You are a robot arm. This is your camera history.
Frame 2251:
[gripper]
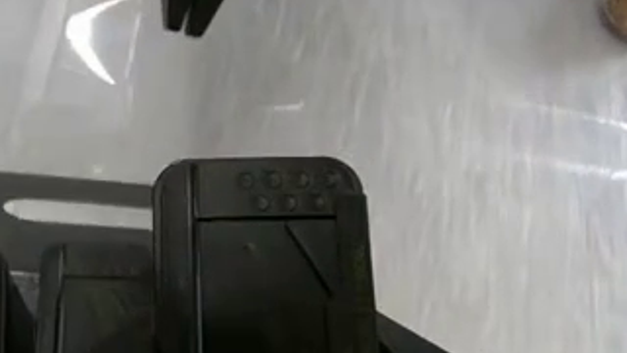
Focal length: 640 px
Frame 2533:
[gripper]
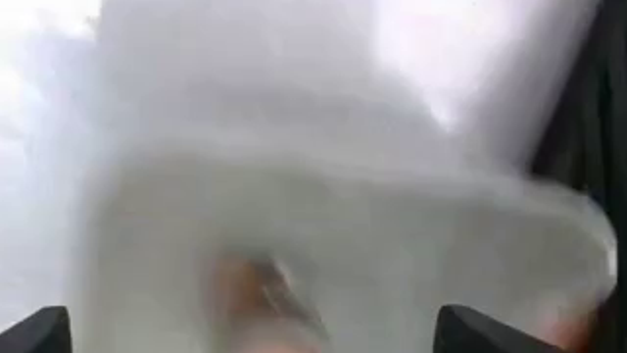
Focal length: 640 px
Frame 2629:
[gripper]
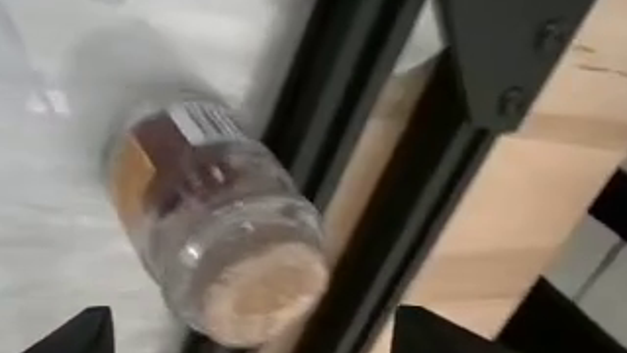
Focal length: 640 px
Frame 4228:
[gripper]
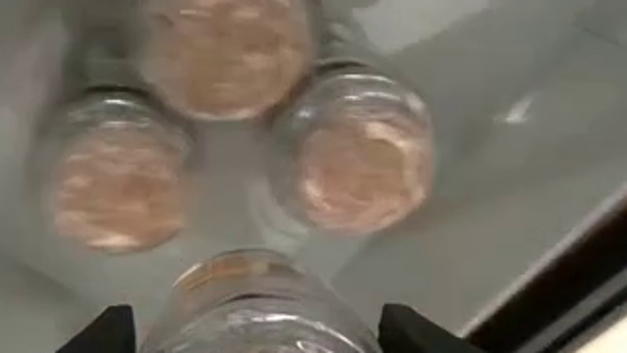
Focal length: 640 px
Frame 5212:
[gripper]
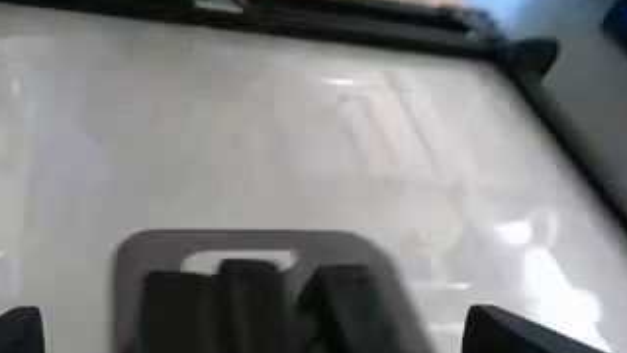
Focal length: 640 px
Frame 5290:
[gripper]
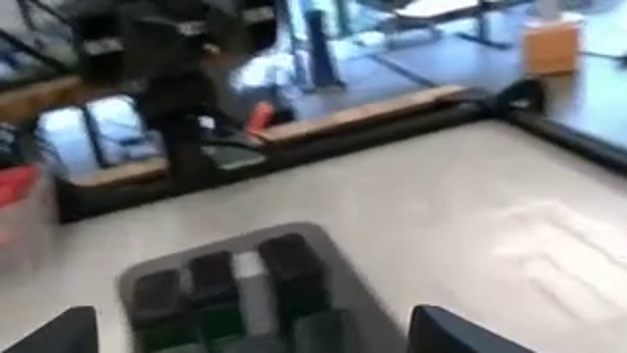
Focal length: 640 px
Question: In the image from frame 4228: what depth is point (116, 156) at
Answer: About 130 millimetres.

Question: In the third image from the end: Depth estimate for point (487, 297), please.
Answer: About 173 millimetres.

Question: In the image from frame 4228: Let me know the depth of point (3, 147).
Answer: About 178 millimetres.

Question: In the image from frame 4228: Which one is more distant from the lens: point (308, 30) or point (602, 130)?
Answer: Point (602, 130).

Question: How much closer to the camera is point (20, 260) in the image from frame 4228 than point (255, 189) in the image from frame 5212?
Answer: 256 millimetres.

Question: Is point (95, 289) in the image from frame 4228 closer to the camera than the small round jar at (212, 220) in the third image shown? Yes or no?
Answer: No.

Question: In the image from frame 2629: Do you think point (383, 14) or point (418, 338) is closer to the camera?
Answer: Point (418, 338).

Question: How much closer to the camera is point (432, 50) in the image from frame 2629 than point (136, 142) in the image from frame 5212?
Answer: 264 millimetres.

